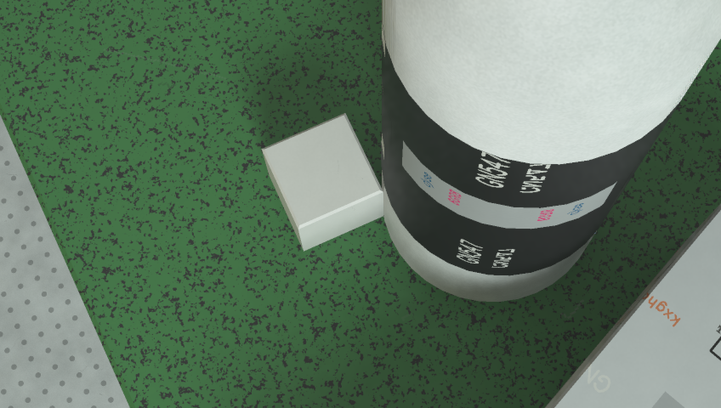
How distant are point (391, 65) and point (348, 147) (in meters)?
0.120

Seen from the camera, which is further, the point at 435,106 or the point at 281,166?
the point at 281,166

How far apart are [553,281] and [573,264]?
1.1 centimetres

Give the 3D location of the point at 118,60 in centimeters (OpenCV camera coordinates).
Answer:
(-8.9, -5.3, 44.8)

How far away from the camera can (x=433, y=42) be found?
24.4 cm

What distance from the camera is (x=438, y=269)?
39.8cm

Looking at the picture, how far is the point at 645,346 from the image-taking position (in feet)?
1.130

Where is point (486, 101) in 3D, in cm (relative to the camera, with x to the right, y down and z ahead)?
(2.6, -2.1, 24.9)

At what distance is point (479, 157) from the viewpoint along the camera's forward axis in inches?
11.09

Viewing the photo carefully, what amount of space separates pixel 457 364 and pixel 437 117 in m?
0.157

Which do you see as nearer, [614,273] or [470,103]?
[470,103]

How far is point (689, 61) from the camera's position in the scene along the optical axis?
0.242 m

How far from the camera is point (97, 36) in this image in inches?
17.74

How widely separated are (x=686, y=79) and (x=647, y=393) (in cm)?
11.9

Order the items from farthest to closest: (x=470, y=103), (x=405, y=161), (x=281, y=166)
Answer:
(x=281, y=166), (x=405, y=161), (x=470, y=103)

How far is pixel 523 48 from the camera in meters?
0.232

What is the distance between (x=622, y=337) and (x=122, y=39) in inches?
8.53

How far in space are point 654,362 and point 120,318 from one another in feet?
0.599

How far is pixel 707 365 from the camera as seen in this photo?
1.124 feet

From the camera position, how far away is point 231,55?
1.468 ft

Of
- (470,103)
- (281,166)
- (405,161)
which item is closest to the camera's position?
(470,103)

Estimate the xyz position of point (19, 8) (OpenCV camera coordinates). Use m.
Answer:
(-0.127, -0.073, 0.454)

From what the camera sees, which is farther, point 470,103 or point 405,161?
point 405,161
